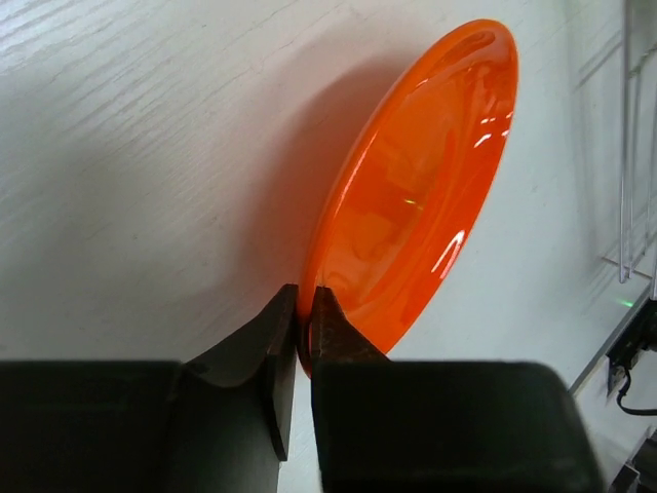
The surface at (220,196) — depth in inches? Roughly is fine.
Answer:
6in
At what distance from the camera does the surface at (298,34) appear in inches? Roughly is fine.
Answer:
6in
Find an orange plate. Give the pixel, then the depth in inches.
Answer:
(421,185), 8in
